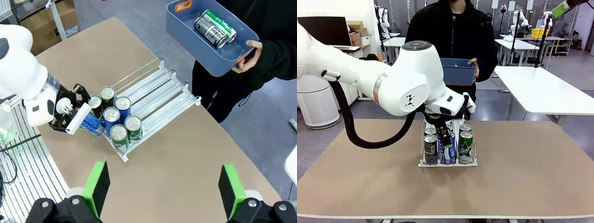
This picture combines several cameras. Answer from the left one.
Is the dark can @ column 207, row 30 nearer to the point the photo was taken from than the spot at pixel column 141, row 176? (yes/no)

Yes

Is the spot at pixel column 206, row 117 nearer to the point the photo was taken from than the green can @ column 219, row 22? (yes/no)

No

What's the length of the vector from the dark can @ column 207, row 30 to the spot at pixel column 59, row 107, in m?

Around 0.483 m, point to point.

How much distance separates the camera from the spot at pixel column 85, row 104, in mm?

It's 443 mm away.

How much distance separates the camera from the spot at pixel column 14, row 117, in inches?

Close to 36.1 in.

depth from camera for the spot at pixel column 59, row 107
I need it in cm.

About 44.1 cm from the camera.

